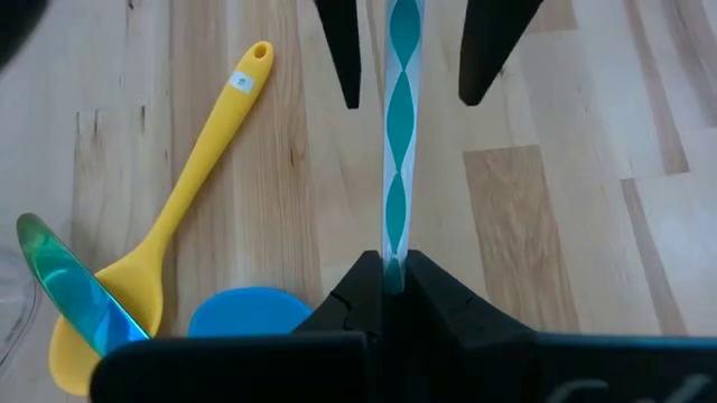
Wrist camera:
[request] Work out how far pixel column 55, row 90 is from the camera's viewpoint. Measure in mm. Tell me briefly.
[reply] The range from the camera to pixel column 55, row 90 is 207 mm.
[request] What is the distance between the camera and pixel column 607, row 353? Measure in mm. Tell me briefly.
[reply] Pixel column 607, row 353 appears at a camera distance of 35 mm.
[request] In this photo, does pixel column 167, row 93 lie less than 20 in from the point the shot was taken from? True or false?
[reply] True
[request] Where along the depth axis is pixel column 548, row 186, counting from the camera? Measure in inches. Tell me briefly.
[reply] The distance between the lens and pixel column 548, row 186 is 8.1 in.
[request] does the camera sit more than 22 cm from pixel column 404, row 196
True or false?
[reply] False
